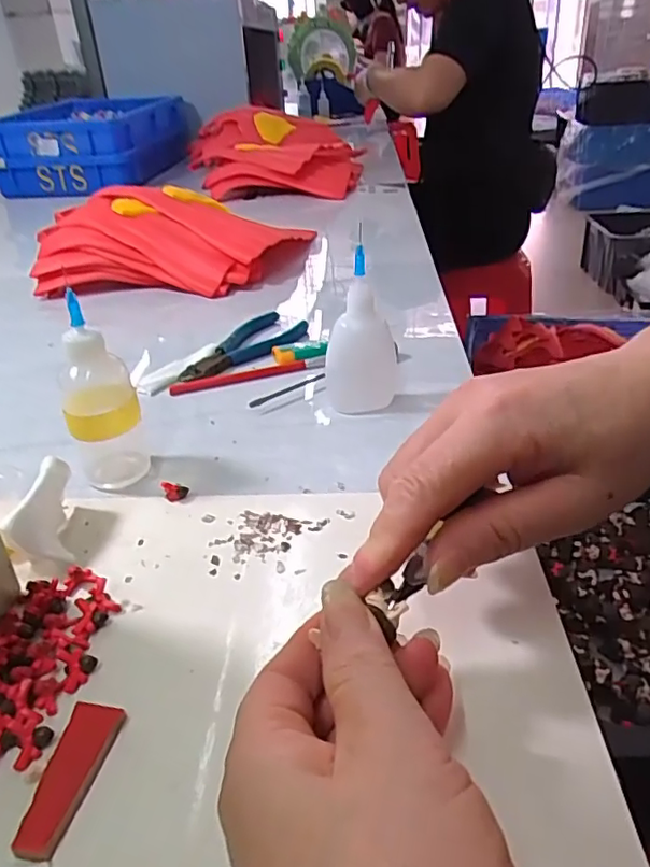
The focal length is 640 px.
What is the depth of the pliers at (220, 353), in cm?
48.8
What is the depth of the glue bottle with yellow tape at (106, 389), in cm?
34.6
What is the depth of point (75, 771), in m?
0.207
